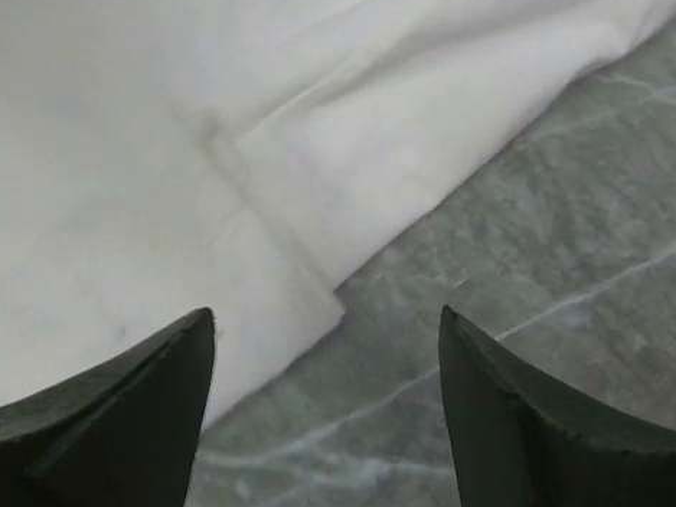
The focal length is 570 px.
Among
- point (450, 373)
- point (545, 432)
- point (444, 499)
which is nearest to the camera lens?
point (545, 432)

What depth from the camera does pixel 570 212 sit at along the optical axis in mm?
254

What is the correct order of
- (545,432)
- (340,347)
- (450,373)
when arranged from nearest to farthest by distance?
(545,432)
(450,373)
(340,347)

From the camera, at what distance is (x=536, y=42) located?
0.779 feet

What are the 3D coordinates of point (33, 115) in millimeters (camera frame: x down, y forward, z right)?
(-49, 202, -109)

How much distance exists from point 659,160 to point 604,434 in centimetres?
23.4

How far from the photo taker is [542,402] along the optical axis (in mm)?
85

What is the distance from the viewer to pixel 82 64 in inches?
8.00

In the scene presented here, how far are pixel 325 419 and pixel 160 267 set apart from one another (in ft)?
0.307

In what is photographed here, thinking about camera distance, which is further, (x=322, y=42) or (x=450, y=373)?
(x=322, y=42)

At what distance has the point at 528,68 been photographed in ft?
0.782

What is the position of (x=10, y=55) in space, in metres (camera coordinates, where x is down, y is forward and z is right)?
(-0.069, 0.198, -0.115)

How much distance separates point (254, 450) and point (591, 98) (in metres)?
0.212

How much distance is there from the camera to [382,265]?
238 mm

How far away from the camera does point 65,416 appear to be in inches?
3.11

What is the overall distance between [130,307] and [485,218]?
5.93 inches

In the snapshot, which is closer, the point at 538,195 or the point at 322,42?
the point at 322,42

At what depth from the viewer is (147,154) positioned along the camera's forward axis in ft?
0.695

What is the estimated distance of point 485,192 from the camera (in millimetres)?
244

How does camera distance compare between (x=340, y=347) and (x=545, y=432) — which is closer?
(x=545, y=432)

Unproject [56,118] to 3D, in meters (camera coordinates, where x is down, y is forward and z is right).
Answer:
(-0.048, 0.204, -0.101)

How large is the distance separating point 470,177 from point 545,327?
0.260 ft

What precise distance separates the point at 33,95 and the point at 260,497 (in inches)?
7.12
